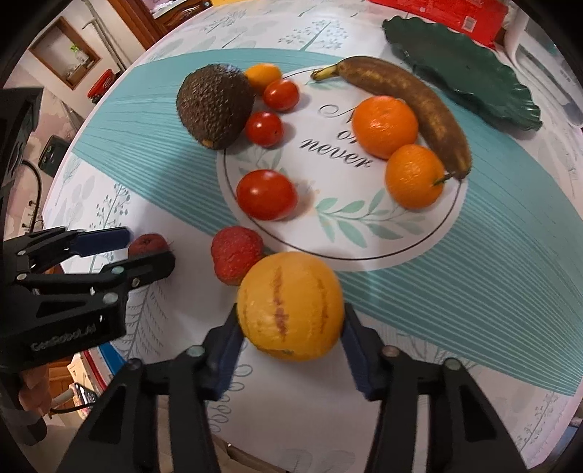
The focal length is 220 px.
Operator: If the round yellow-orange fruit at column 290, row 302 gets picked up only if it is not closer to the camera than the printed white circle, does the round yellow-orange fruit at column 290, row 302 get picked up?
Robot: No.
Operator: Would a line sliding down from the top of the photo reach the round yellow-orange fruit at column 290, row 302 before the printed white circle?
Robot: No.
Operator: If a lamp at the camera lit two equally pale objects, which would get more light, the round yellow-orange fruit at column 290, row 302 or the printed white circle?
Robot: The round yellow-orange fruit.
